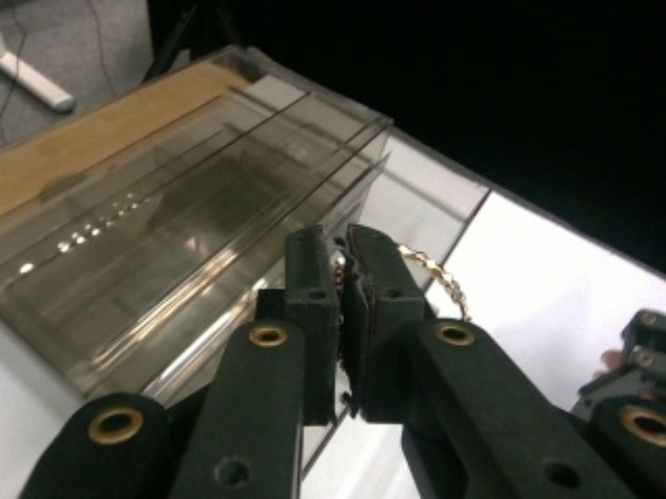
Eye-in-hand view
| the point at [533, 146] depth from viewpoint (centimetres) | 125.0 |
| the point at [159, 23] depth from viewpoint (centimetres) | 131.6 |
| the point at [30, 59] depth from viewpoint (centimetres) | 150.6 |
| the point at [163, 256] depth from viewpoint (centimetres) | 22.6 |
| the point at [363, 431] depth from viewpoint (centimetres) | 26.6 |
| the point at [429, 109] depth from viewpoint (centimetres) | 134.3 |
